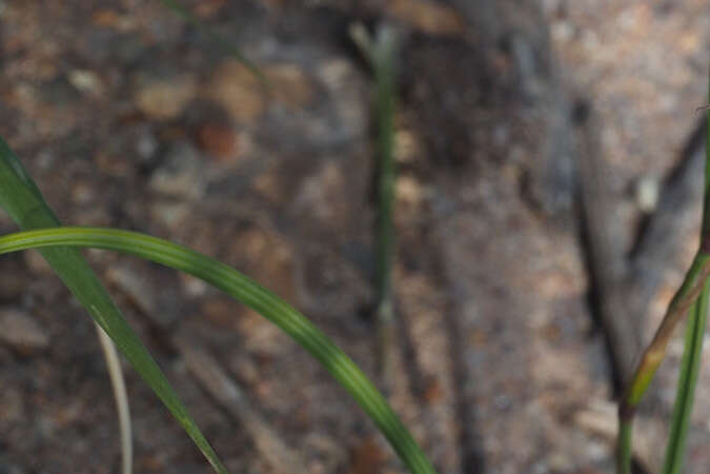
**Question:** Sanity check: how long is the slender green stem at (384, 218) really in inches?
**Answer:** About 1.8 in, I think.

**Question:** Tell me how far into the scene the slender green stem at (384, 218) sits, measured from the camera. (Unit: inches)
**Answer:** About 11.9 in from the camera.

